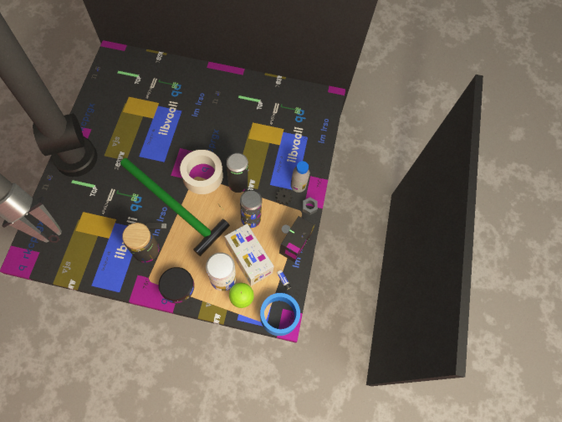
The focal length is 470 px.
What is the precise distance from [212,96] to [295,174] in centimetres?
38.4

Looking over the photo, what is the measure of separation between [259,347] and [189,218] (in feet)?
2.485

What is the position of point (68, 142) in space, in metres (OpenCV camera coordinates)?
(-0.523, -0.168, 1.130)

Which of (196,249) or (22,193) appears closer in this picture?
(22,193)

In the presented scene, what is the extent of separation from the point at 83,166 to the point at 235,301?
0.550m

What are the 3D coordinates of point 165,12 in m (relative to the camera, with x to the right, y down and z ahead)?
(-0.316, -0.542, 1.266)

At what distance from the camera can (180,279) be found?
113.3cm

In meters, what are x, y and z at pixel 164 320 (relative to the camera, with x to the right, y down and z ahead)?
(-0.446, 0.417, 1.770)

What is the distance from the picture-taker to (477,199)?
204.4 cm

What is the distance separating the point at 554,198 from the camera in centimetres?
207.0

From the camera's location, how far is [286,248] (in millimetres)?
1140

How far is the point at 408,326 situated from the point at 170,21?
1.103m

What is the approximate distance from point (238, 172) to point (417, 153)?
3.966 ft

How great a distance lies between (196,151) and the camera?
49.26 inches

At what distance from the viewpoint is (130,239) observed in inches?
42.27

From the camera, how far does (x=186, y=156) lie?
124.3 centimetres

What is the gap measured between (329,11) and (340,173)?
96.3 cm

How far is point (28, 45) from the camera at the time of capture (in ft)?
7.228

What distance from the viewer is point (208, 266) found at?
3.479ft
